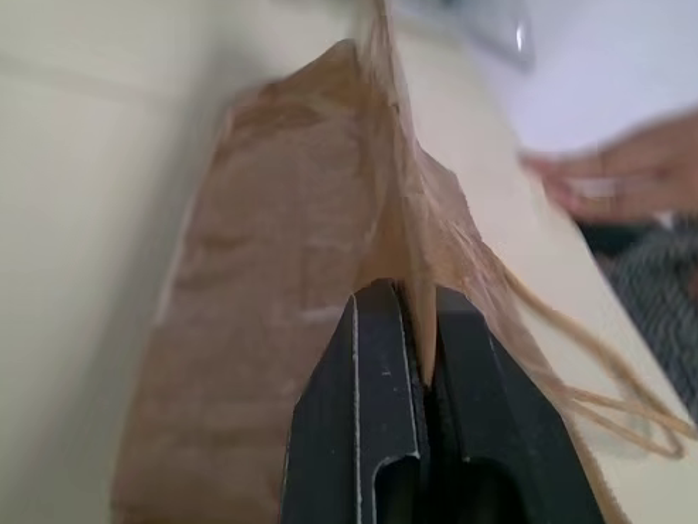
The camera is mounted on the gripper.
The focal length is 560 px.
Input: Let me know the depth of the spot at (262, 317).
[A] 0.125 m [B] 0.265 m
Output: A
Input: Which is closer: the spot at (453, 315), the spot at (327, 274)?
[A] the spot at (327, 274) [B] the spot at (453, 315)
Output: B
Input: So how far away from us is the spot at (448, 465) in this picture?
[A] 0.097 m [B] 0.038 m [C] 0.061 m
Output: C
